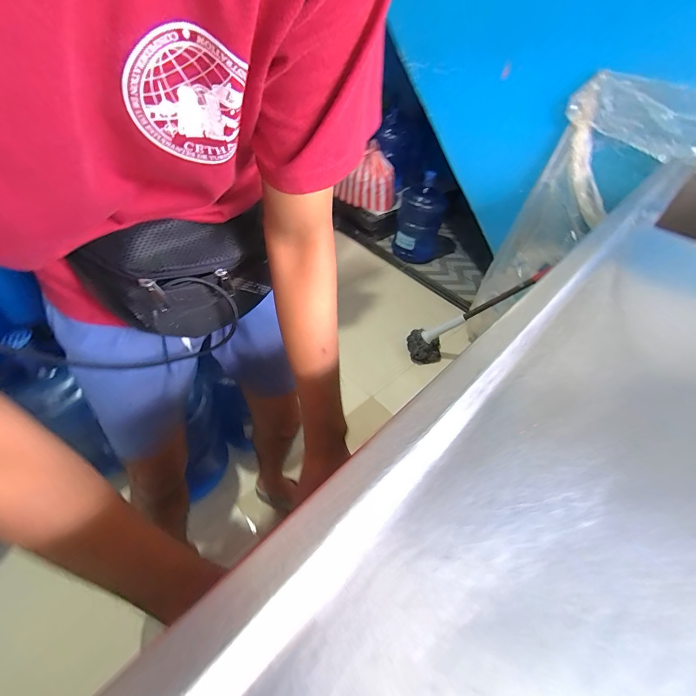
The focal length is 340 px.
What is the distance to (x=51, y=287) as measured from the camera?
391 mm

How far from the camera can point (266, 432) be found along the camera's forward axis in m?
0.695

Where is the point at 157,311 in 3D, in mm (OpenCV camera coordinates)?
(-197, -38, 356)

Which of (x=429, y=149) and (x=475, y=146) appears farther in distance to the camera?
(x=429, y=149)

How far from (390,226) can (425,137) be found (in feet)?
1.981

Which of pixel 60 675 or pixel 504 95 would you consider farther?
pixel 504 95

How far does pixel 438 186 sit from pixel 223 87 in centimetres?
179.3

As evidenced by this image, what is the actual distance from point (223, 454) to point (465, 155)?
1.522 meters

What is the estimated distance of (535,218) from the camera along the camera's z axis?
1.255m

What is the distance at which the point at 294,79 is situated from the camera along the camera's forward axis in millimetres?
213

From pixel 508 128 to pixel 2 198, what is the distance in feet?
5.122

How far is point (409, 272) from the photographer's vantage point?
6.173ft

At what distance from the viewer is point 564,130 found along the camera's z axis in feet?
3.635

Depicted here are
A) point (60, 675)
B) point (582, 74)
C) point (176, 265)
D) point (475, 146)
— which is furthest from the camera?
point (475, 146)

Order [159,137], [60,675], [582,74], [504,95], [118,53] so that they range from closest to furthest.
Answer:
[118,53] → [159,137] → [60,675] → [582,74] → [504,95]

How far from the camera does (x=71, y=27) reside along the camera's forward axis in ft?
0.489

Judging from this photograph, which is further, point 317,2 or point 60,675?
point 60,675

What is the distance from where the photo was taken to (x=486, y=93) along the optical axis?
1348mm

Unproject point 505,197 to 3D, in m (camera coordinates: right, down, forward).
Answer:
(0.630, -0.600, 1.371)

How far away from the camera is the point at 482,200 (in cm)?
146.6

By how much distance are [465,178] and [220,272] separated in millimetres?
1450

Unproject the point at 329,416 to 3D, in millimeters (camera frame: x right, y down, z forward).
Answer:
(-21, 77, 384)

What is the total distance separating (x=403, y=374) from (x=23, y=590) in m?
1.350
